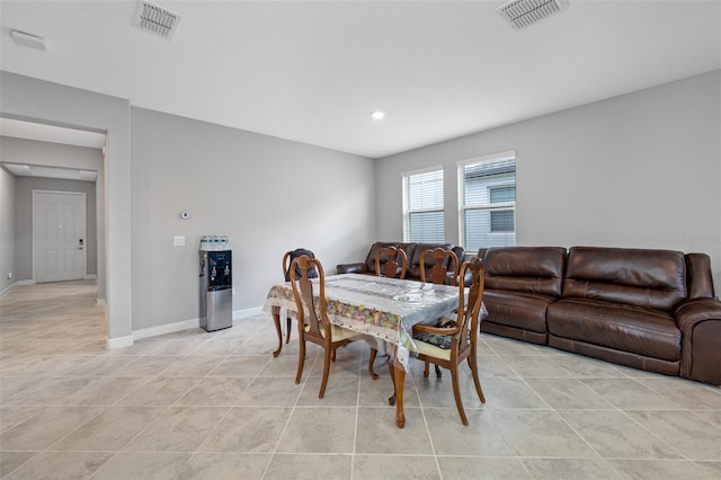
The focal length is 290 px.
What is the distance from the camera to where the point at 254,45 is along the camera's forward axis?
2.36 m

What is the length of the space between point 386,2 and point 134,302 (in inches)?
158

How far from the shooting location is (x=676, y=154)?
120 inches

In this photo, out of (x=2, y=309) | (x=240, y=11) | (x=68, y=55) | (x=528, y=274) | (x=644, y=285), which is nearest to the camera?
(x=240, y=11)

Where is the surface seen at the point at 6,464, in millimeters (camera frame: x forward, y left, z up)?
(1565, 1912, -1213)

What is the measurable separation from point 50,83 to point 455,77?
159 inches

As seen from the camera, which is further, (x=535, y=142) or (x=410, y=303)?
(x=535, y=142)

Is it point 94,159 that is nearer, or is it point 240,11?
point 240,11

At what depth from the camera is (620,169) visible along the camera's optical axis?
3.38 m

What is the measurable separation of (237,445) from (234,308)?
9.03ft

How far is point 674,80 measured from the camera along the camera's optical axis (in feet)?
9.91

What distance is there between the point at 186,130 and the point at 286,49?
2.21 m

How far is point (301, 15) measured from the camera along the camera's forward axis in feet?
6.66

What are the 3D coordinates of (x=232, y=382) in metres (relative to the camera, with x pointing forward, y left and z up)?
(2.44, 1.08, -1.20)

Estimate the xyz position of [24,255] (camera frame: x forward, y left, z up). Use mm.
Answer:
(6945, 8052, -364)

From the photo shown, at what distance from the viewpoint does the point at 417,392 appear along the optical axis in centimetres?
225

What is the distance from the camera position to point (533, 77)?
9.59 feet

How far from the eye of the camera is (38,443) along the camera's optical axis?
5.67 ft

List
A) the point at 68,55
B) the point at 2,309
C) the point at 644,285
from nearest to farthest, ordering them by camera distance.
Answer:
the point at 68,55 → the point at 644,285 → the point at 2,309

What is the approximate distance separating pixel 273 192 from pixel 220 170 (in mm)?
824

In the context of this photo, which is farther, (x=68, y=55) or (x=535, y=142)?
(x=535, y=142)

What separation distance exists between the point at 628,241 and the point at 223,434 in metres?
4.41

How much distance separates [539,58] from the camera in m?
2.59
